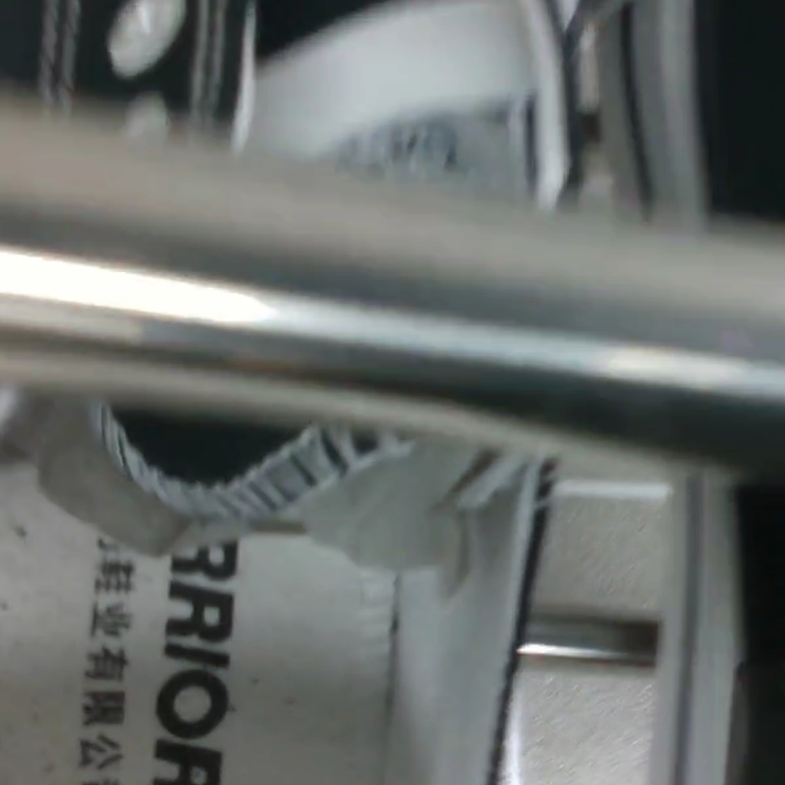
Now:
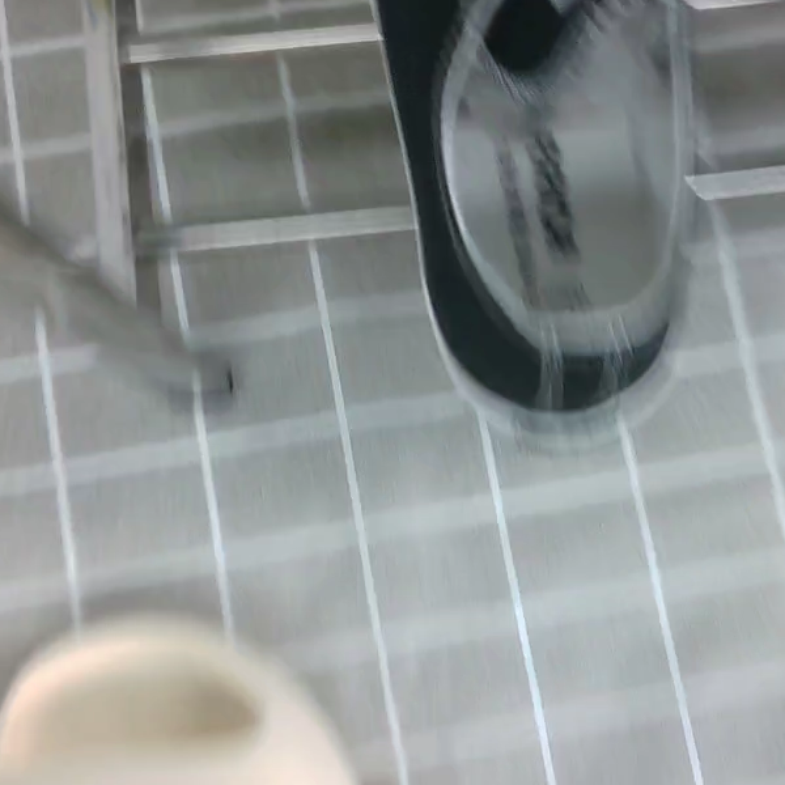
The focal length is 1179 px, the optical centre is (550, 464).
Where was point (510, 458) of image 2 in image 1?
out of view
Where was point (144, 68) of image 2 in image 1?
out of view
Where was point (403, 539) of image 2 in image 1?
out of view
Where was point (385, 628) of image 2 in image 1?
out of view
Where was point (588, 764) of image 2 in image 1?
out of view
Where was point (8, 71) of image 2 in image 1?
out of view
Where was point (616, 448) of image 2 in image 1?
out of view
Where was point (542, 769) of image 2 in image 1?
out of view
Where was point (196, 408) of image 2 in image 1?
out of view
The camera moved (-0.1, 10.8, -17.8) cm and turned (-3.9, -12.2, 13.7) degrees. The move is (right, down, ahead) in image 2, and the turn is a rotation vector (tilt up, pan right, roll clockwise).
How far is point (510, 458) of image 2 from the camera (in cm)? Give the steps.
Match in image 1: out of view, so can't triangulate
Estimated depth ≈ 40.9 cm
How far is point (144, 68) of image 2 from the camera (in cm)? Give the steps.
Match in image 1: out of view, so can't triangulate
Estimated depth ≈ 42.8 cm
